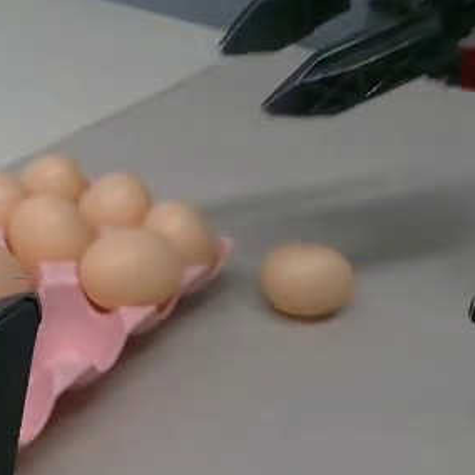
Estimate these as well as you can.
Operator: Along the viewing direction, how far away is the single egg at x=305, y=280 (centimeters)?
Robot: 32.5 cm.
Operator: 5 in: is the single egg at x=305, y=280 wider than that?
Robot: No.
